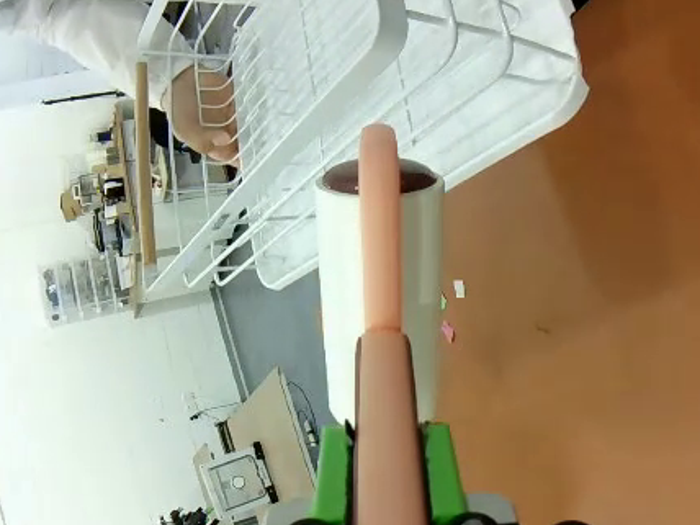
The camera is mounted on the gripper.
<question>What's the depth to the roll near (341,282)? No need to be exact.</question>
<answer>19 centimeters.</answer>
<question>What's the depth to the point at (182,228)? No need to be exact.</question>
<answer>463 centimeters.</answer>
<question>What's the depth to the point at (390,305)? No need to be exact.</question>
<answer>17 centimeters.</answer>
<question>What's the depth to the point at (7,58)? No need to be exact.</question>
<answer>404 centimeters.</answer>
